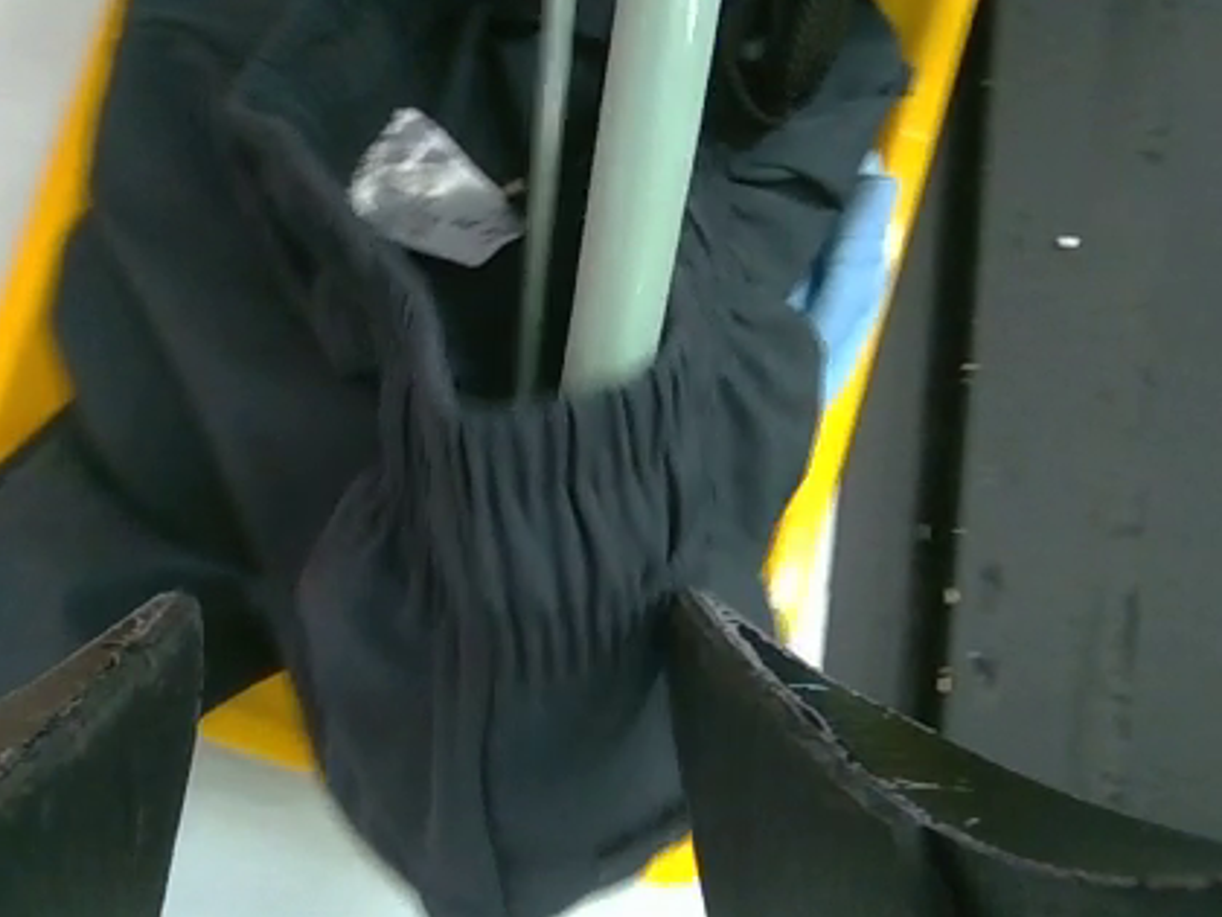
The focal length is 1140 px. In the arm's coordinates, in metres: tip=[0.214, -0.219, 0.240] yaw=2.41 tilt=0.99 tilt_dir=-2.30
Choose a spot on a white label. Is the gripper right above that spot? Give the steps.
White label: at (420, 190)
Going straight down, the gripper lands at: (432, 624)
Error right in the picture ≈ -0.005 m
Error up in the picture ≈ 0.109 m
Picture right, in the arm's axes = (cos(yaw), sin(yaw)) = (cos(2.41), sin(2.41)) = (-0.744, 0.668)
Picture up, in the arm's axes = (-sin(yaw), cos(yaw)) = (-0.668, -0.744)
Move = error right × picture right + error up × picture up = -0.005 × (-0.744, 0.668) + 0.109 × (-0.668, -0.744) = (-0.069, -0.084) m
Target = tip + move = (0.214, -0.219) + (-0.069, -0.084) = (0.145, -0.303) m
Distance to move = √((-0.069)² + (-0.084)²) = 0.109 m
Lined up (within 0.02 m)? 0.109 ≥ 0.02, so no
